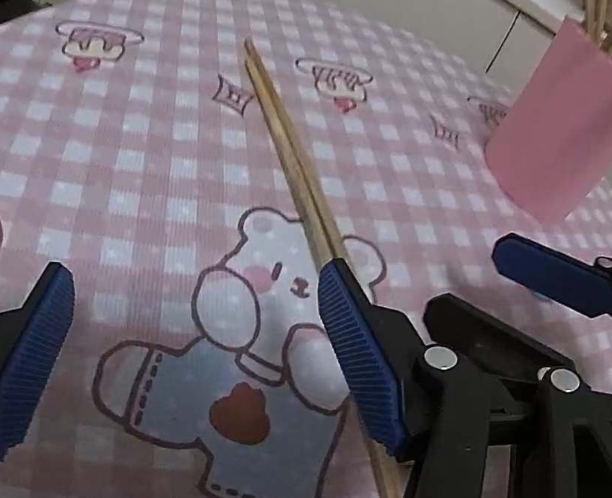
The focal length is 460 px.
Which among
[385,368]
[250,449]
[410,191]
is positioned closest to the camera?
[385,368]

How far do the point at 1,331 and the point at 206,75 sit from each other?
199mm

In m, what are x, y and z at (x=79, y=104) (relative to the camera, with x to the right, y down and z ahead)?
(-0.109, -0.068, 0.195)

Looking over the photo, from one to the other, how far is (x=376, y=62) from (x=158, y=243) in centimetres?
22.4

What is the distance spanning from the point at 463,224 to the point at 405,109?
91 millimetres

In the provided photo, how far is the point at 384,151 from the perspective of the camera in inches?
10.06

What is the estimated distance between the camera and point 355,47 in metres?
0.32

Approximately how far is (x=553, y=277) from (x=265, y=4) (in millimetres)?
281

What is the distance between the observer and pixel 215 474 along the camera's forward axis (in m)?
0.13

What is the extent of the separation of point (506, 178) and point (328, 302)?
20.6 centimetres

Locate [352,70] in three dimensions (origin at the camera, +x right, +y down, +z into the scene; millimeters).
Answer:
(35, -118, 296)

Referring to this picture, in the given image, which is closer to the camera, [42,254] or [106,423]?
[106,423]

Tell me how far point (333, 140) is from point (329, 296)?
144 millimetres

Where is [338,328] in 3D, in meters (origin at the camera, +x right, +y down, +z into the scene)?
(0.009, 0.020, 0.113)

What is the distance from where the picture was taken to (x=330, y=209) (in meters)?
0.21

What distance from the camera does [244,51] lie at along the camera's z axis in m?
0.27

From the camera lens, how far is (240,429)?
0.475 feet

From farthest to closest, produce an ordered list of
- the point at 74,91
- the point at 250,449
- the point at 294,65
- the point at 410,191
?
the point at 294,65 → the point at 410,191 → the point at 74,91 → the point at 250,449

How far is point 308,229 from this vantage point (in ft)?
0.67

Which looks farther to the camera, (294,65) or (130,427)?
(294,65)

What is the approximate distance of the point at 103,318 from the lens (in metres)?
0.15

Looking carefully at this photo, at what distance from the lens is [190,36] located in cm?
25.8
